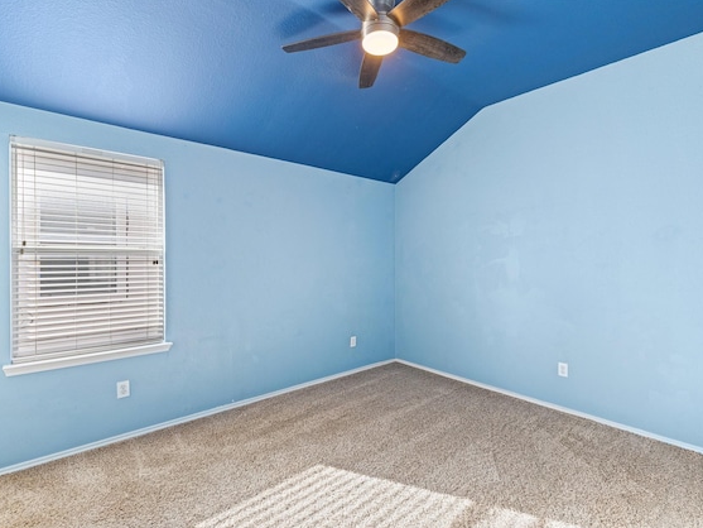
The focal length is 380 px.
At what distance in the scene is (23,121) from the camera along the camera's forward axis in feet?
7.43

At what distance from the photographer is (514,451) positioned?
2380 mm

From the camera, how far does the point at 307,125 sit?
3054mm

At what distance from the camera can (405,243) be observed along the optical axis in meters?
4.22

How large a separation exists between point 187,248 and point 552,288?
2.83 m

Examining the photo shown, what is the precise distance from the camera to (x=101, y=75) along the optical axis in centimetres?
216

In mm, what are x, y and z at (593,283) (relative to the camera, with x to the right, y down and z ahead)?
(1788, 145, 2765)

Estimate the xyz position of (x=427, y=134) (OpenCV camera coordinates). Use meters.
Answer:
(0.71, -1.21, 3.57)

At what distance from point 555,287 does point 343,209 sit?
206cm

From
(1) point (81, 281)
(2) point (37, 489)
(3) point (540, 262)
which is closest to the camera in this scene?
(2) point (37, 489)

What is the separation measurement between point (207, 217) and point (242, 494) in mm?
1903

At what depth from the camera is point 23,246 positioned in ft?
7.47

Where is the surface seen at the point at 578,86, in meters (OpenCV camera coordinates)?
(1.71, -1.33, 2.83)

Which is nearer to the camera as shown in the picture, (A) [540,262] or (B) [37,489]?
(B) [37,489]

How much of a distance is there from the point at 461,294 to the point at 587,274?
1129 millimetres

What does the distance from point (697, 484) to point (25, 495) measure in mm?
3521

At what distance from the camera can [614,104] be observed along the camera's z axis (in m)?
2.64

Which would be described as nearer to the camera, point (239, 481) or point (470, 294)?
point (239, 481)

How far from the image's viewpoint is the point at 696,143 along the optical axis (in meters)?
2.30

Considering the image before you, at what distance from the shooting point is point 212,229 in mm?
3008

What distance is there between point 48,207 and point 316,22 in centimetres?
192

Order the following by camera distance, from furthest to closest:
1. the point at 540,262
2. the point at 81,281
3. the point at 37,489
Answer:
the point at 540,262 → the point at 81,281 → the point at 37,489
